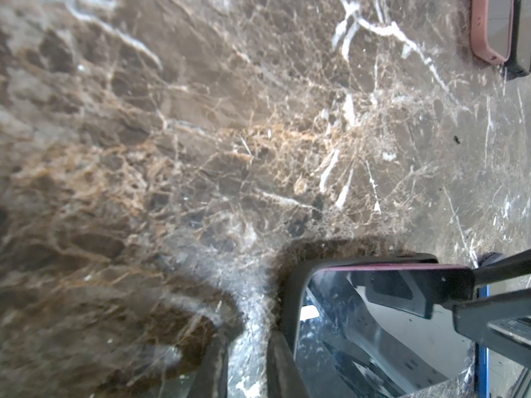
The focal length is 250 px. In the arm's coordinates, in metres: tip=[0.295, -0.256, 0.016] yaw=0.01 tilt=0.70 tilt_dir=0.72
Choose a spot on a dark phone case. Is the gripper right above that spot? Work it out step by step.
Dark phone case: pixel (515, 68)
Going straight down, the gripper lands at: (232, 340)
Offset right in the image ≈ 0.362 m
Offset up in the image ≈ 0.190 m
Image right, in the arm's axes = (cos(yaw), sin(yaw)) = (cos(0.01), sin(0.01)) = (1.000, 0.010)
Image up, in the arm's axes = (-sin(yaw), cos(yaw)) = (-0.010, 1.000)
Move = offset right * image right + offset up * image up = 0.362 * (1.000, 0.010) + 0.190 * (-0.010, 1.000) = (0.360, 0.194) m
Goal = tip + move = (0.295, -0.256) + (0.360, 0.194) = (0.655, -0.062) m
Length of the move = sqrt(0.360^2 + 0.194^2) = 0.409 m
Lined up (within 0.02 m)? 0.409 >= 0.02, so no
